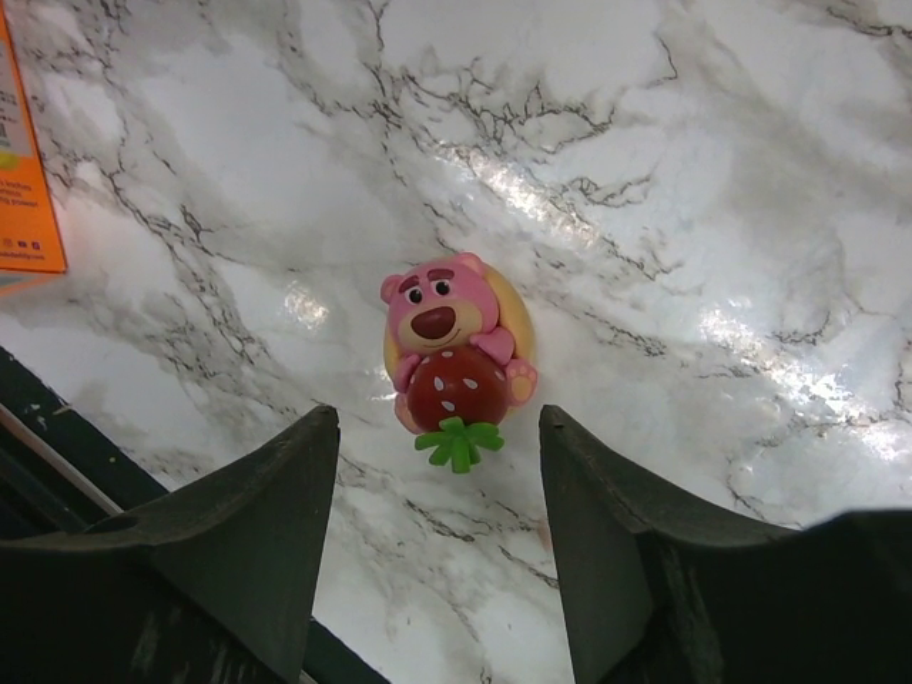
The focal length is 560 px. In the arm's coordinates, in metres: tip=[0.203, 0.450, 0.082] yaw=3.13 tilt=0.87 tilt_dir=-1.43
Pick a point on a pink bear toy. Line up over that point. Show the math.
Pink bear toy: pixel (451, 302)
Going straight down, the gripper lands at: (445, 413)
Gap right in the picture ~ -0.001 m
Gap up in the picture ~ 0.032 m
Picture right, in the arm's axes = (cos(yaw), sin(yaw)) = (cos(3.13), sin(3.13)) = (-1.000, 0.012)
Picture up, in the arm's axes = (-sin(yaw), cos(yaw)) = (-0.012, -1.000)
Move = gap right * picture right + gap up * picture up = -0.001 * (-1.000, 0.012) + 0.032 * (-0.012, -1.000) = (0.001, -0.032) m
Target = tip + move = (0.203, 0.450) + (0.001, -0.032) = (0.204, 0.418) m
Distance to move = sqrt(0.001**2 + (-0.032)**2) = 0.032 m
Lined up before moving (within 0.02 m)? 0.032 >= 0.02, so no
